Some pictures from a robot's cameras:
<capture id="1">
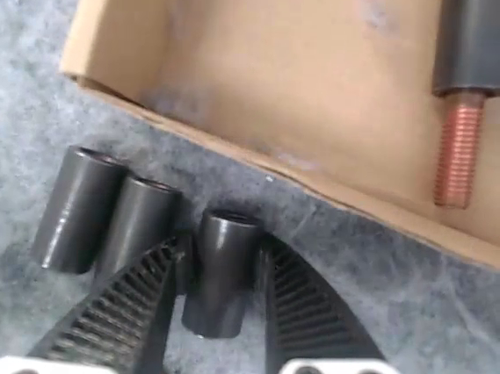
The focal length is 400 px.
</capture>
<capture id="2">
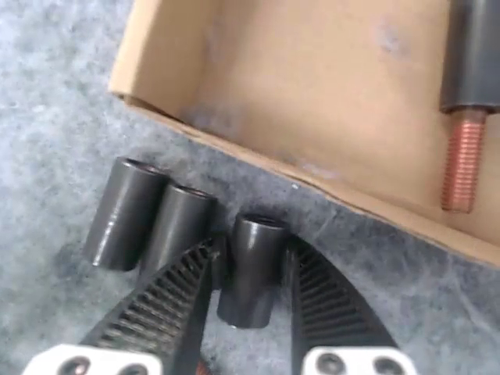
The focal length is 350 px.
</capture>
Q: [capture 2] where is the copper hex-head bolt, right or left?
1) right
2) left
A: 1
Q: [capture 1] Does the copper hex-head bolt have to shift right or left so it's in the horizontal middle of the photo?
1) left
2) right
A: 1
